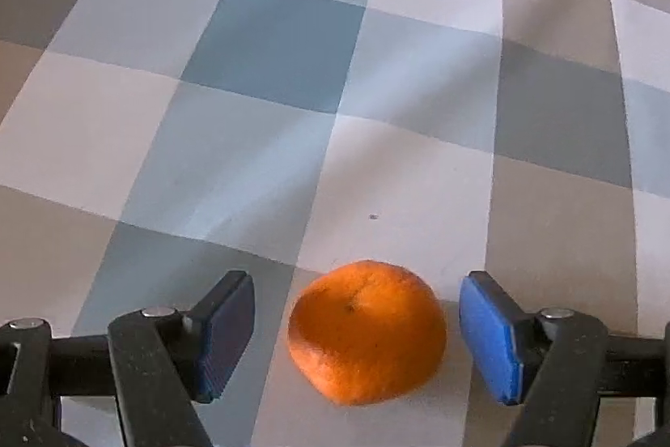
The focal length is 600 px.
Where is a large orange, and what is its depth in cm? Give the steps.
Pixel: (365, 329)
Endpoints: (298, 367), (435, 298)
Span in the image = sqrt((435 - 298)^2 + (367 - 298)^2) = 153 px
Real span: about 4.3 cm
Depth = focal length * real span / span in the image = 600 * 4.3 / 153 = 16.9 cm
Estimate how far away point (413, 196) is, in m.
0.22
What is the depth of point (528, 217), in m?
0.22
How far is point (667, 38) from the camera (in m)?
0.29
